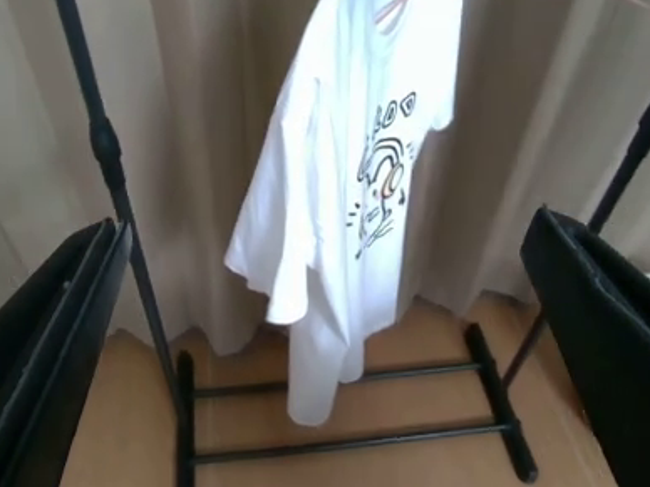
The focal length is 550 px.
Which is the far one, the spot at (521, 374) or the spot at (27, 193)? spot at (521, 374)
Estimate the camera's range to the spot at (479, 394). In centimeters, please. 136
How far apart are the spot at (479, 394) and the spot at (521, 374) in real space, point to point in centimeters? 13
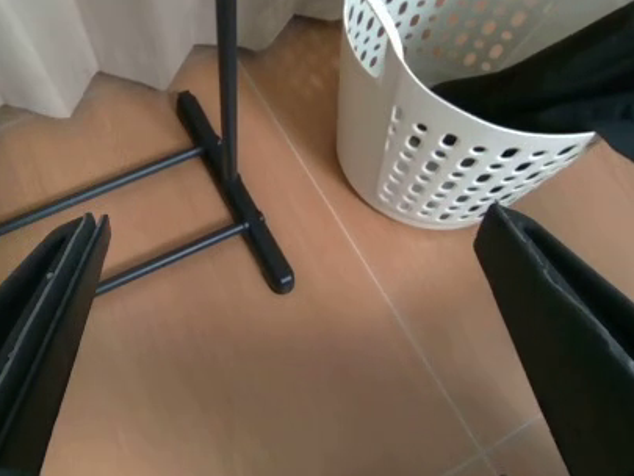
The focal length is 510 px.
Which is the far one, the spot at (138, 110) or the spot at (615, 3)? spot at (138, 110)
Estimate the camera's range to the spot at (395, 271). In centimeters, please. 84
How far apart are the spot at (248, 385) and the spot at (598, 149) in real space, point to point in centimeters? 76
